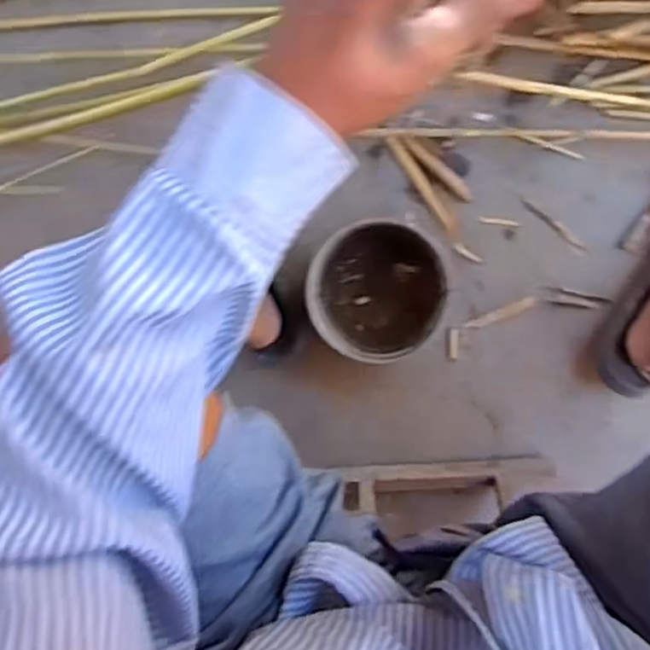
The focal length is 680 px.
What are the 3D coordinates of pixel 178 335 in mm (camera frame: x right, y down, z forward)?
(-66, 5, 309)

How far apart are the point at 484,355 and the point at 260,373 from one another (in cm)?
27.7

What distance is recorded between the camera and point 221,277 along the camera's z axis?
301 millimetres

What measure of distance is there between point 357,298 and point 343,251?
61mm

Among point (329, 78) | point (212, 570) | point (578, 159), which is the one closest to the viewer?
point (329, 78)

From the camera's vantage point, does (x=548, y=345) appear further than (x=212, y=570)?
Yes

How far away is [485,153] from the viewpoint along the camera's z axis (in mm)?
808

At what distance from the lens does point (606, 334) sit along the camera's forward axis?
2.701 feet

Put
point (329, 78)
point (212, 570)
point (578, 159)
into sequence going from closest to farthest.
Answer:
point (329, 78) → point (212, 570) → point (578, 159)

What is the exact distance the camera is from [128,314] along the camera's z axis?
0.963ft

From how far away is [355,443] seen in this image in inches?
34.50

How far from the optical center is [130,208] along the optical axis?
29.8cm

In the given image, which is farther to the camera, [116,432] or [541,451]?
[541,451]

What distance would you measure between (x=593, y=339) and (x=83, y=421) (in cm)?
68.0

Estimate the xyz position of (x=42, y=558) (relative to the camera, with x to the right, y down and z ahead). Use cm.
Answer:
(-11.6, 9.6, 28.0)

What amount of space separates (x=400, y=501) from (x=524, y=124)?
48.7 centimetres

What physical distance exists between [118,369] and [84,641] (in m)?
0.120

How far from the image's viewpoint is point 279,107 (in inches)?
11.16

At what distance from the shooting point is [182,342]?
12.23 inches

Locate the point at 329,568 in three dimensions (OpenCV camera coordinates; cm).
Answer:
(0.3, 15.7, 44.0)

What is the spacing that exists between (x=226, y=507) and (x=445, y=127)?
548 mm

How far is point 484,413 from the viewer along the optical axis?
855 mm

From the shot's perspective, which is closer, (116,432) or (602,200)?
(116,432)
